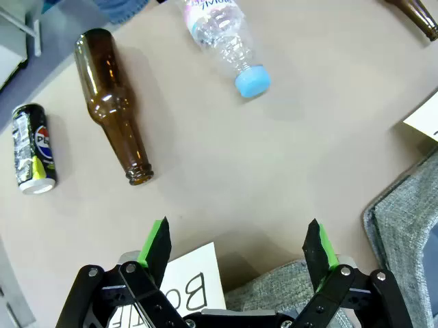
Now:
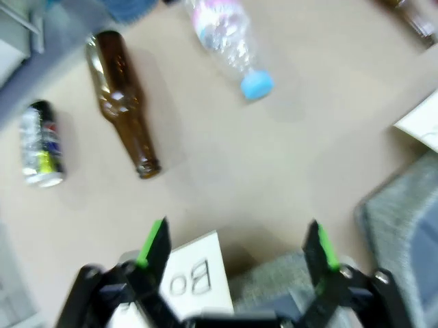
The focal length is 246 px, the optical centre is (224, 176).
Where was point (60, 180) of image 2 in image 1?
[51, 187]
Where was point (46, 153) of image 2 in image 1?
[34, 158]
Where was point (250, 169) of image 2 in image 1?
[248, 172]
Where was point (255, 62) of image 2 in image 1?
[250, 57]
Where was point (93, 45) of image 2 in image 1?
[81, 44]
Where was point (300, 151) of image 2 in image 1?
[302, 152]
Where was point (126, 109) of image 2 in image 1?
[115, 110]
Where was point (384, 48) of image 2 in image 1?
[388, 41]
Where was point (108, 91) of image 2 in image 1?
[96, 93]
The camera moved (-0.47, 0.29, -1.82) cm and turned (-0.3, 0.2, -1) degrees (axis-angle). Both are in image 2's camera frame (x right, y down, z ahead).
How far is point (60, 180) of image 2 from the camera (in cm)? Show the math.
Same point in image 1: (51, 187)
Lens distortion: too large to triangulate
Depth by eye: about 29.0 cm
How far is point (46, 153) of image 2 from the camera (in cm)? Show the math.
Same point in image 1: (34, 158)
Lens distortion: too large to triangulate
Depth by eye: about 27.2 cm
